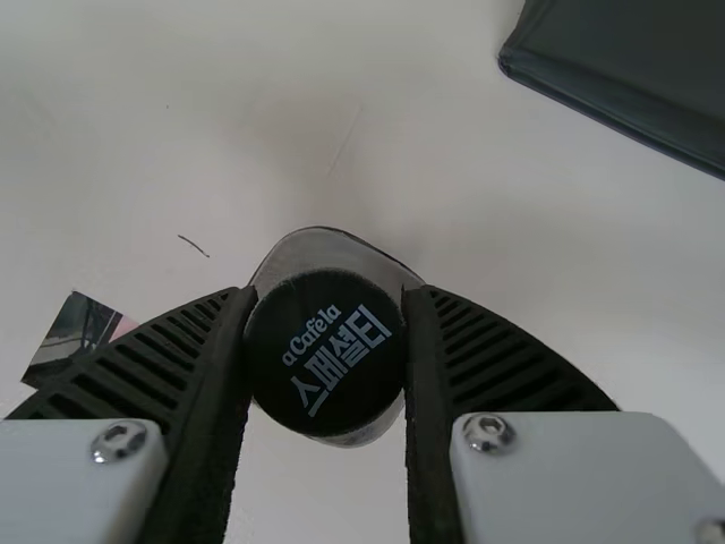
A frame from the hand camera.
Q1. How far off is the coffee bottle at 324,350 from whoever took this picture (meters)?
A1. Around 0.094 metres

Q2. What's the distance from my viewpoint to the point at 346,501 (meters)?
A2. Around 0.257 metres

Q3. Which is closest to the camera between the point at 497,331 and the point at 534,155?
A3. The point at 497,331

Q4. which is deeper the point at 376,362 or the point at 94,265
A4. The point at 94,265

